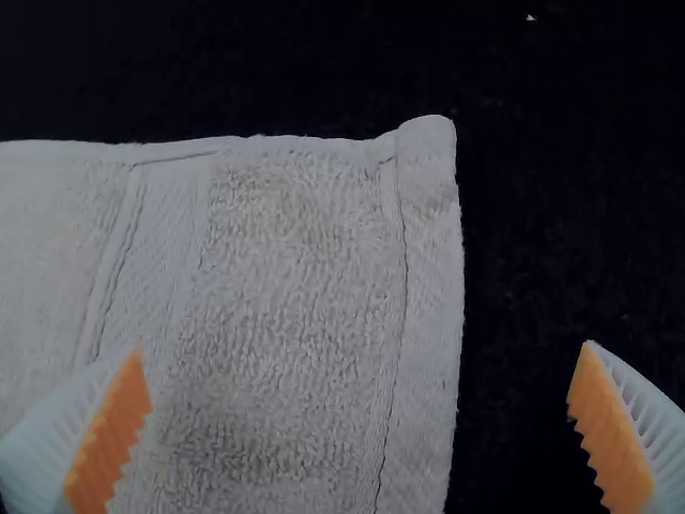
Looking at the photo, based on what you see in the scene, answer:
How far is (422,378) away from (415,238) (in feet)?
0.10

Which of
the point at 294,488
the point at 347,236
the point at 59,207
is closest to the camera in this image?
the point at 294,488

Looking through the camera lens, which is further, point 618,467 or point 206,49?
point 206,49

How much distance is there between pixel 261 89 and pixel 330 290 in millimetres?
67

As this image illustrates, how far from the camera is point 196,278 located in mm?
137

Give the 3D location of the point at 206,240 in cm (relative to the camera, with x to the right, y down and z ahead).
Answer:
(-3.5, -0.7, 14.1)

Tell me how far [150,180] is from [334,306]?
0.213 feet

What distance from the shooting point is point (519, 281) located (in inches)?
4.92

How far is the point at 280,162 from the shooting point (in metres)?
0.15

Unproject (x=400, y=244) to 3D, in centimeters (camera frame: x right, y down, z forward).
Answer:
(1.1, -0.5, 13.1)

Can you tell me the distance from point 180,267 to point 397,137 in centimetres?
6.1

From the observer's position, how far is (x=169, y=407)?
12.4cm

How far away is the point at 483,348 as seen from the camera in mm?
120

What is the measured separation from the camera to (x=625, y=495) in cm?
8.8

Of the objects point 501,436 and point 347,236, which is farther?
point 347,236

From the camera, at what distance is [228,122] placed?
0.16 meters

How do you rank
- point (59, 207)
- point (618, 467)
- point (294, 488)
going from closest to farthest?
point (618, 467), point (294, 488), point (59, 207)

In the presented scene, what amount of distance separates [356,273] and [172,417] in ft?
0.17

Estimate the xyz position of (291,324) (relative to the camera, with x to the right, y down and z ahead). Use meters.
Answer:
(-0.013, 0.012, 0.129)

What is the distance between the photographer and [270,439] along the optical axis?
11.8cm

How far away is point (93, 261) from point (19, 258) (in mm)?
31

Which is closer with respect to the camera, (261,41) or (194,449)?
(194,449)

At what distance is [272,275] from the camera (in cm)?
13.4
